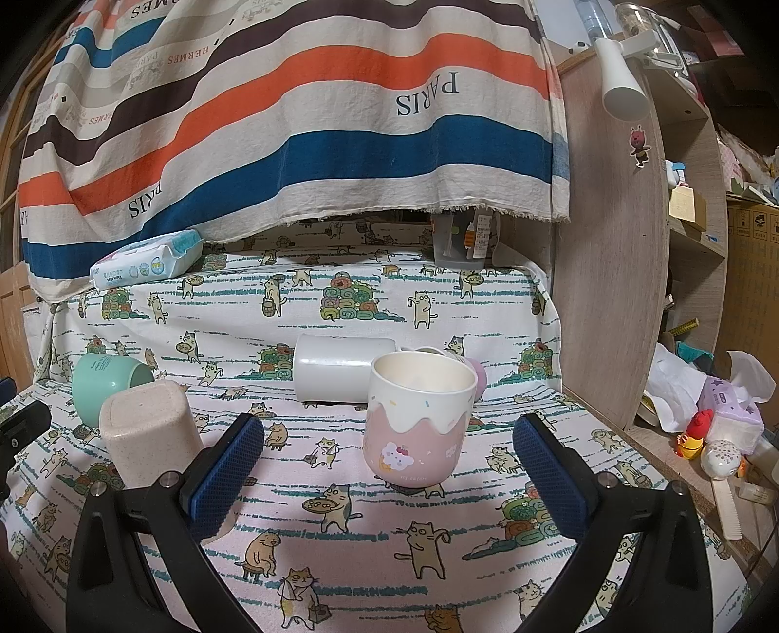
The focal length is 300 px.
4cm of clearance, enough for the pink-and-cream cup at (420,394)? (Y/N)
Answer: N
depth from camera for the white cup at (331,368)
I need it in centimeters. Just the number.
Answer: 31.2
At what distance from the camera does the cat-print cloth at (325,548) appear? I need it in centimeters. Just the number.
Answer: 15.5
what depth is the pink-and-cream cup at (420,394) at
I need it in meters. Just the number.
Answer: 0.188
